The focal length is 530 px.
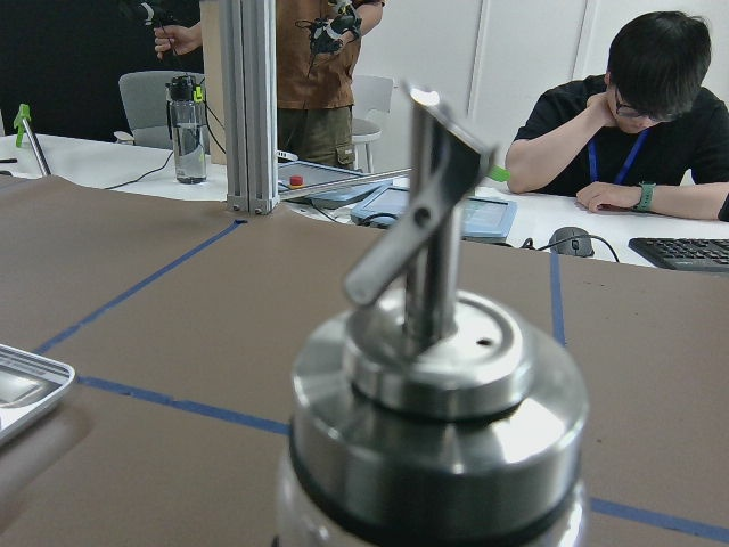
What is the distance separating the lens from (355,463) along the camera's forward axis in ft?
0.46

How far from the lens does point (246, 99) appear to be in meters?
0.66

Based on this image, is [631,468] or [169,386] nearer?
[631,468]

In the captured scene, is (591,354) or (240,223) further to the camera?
(240,223)

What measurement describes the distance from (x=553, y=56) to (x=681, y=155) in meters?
1.23

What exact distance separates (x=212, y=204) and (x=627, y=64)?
0.85 meters

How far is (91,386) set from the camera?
14.66 inches

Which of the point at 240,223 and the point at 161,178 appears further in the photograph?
the point at 161,178

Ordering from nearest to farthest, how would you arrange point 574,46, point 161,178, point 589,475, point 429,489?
point 429,489, point 589,475, point 161,178, point 574,46

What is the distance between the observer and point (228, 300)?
19.76 inches

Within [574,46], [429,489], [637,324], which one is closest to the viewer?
[429,489]

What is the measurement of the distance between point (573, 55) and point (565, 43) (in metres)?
0.06

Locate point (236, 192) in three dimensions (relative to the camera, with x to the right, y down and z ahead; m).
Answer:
(-0.174, -0.107, 0.709)

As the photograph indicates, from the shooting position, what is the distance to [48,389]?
336 millimetres

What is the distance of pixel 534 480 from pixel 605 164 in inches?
50.06

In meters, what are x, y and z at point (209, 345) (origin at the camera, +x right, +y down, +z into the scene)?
(-0.128, 0.060, 0.429)

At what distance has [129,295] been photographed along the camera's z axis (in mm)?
499

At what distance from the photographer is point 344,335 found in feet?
0.55

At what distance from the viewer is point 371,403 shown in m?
0.15

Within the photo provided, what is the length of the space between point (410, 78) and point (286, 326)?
218.8 cm

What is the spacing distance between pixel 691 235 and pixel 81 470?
3.678ft

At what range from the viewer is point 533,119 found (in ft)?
4.35

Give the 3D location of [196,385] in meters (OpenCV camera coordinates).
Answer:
(-0.122, 0.082, 0.380)
